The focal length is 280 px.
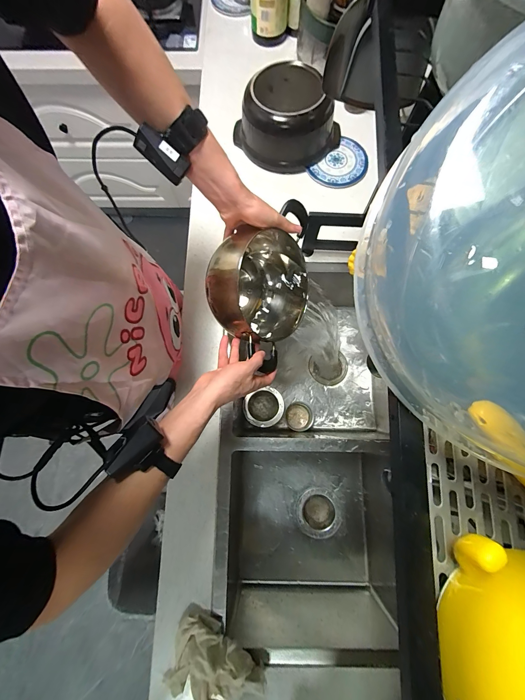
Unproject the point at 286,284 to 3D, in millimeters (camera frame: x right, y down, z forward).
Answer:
(49, -130, 558)

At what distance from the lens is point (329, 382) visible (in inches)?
30.94

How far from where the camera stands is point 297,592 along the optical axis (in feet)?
2.03

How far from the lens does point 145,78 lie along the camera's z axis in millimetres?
329

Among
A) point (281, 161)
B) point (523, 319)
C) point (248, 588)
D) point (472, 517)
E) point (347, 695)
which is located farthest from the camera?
point (281, 161)

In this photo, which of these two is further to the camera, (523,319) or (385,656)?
(385,656)

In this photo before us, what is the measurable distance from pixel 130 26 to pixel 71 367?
369mm

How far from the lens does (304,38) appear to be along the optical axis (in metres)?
0.77

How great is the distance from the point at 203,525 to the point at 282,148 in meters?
0.85

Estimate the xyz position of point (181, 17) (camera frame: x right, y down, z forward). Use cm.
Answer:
(-29.2, -119.7, 100.5)

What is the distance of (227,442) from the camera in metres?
0.57

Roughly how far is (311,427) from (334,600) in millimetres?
360

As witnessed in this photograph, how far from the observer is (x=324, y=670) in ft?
1.54

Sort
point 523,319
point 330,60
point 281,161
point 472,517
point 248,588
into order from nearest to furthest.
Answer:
1. point 523,319
2. point 472,517
3. point 330,60
4. point 248,588
5. point 281,161

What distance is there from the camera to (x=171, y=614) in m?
0.49

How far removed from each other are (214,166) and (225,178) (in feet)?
0.07

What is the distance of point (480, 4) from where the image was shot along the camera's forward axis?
0.639ft

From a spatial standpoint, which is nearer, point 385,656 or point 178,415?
point 178,415

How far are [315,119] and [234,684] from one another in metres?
1.09

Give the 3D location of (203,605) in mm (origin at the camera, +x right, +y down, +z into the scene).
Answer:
(-104, 447, 487)

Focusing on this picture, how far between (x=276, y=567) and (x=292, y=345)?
546mm

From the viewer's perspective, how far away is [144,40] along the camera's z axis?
31.4 centimetres

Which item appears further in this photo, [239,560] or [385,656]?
[239,560]
